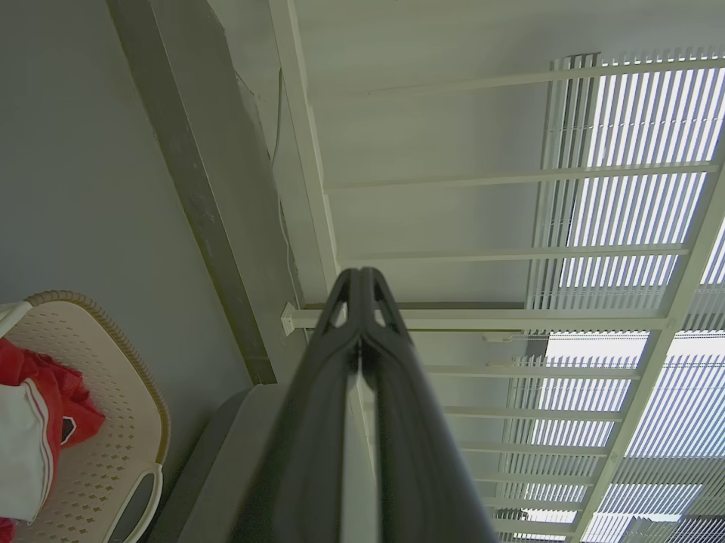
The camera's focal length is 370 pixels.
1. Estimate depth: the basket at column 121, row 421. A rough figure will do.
465 mm
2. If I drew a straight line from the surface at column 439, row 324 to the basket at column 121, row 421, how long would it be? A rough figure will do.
736 mm
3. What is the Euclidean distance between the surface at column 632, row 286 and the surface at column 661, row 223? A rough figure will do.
183 mm
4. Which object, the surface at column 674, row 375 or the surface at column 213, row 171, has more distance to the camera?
the surface at column 674, row 375
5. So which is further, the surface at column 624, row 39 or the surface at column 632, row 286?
the surface at column 632, row 286
